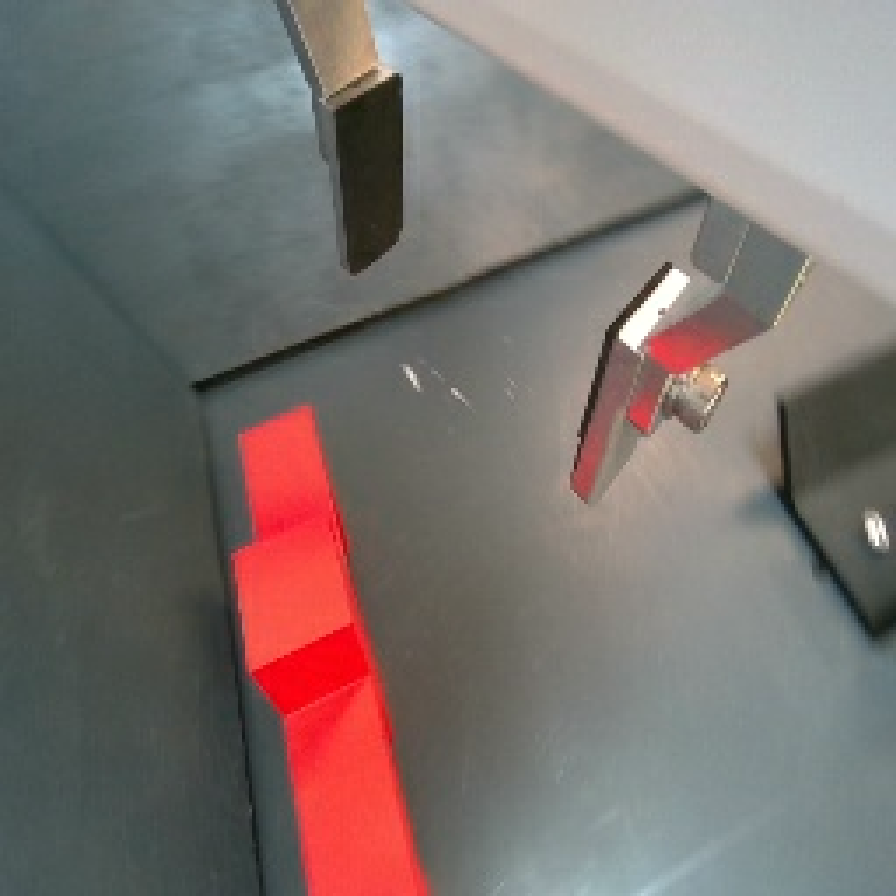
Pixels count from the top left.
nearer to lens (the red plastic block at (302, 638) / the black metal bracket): the red plastic block
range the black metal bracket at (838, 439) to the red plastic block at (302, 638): 0.268m
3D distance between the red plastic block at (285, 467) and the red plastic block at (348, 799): 0.099m
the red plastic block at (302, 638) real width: 0.032m
